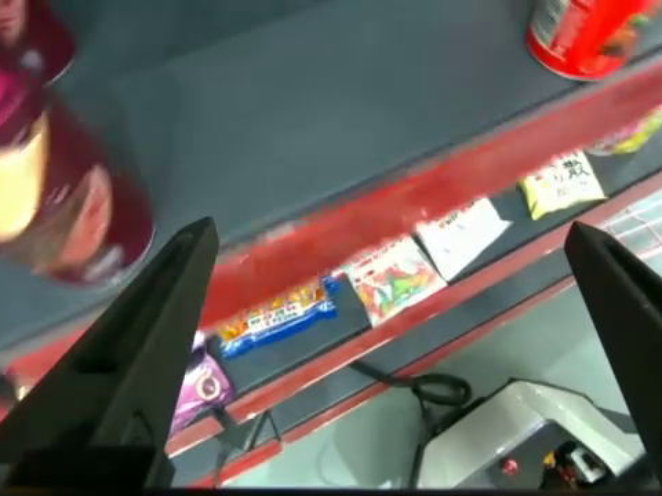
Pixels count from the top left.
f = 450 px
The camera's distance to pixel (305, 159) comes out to 27 centimetres.
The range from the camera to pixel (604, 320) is 10 centimetres.
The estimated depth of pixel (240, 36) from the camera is 31 centimetres.
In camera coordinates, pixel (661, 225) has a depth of 115 centimetres.
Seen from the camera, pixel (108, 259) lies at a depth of 23 centimetres.
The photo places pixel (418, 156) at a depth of 26 centimetres.
